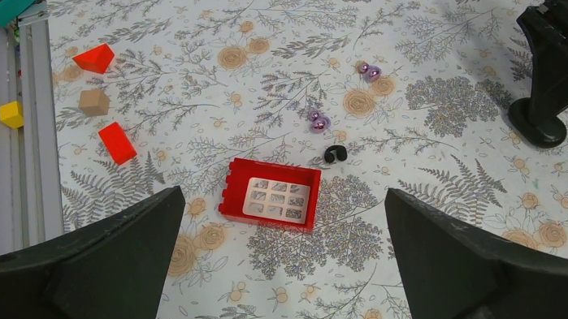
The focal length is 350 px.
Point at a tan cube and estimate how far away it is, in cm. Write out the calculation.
Position in the image: (94, 101)
Edge pixels: (94, 89), (94, 115)
Apparent size = 115 - 89 = 26 px
Physical size: about 3.3 cm
Depth = focal length * physical size / apparent size = 350 * 3.3 / 26 = 44.4 cm
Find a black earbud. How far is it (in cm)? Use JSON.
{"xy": [336, 153], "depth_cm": 40.8}
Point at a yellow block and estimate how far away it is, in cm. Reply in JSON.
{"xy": [10, 116], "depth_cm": 48.1}
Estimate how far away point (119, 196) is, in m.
0.41
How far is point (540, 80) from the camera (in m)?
0.37
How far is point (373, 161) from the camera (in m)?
0.41
